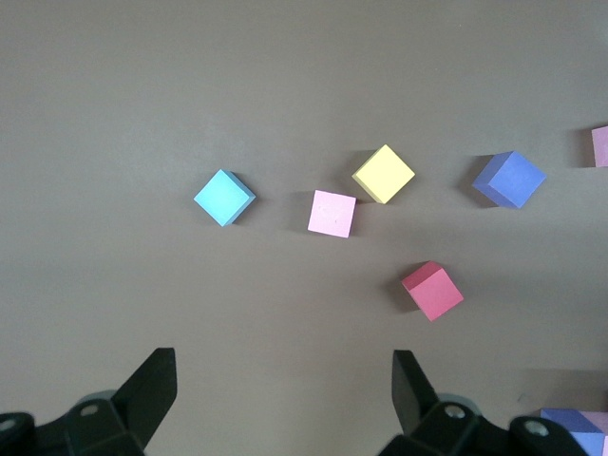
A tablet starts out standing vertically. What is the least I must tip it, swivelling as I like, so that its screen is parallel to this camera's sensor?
Approx. 84 degrees
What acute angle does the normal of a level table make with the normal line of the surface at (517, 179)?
Approx. 1 degree
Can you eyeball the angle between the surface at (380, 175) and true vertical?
Approx. 89 degrees
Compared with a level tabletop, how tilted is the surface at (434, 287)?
Approx. 1 degree
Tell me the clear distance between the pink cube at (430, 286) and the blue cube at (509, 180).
Approx. 4.9 inches
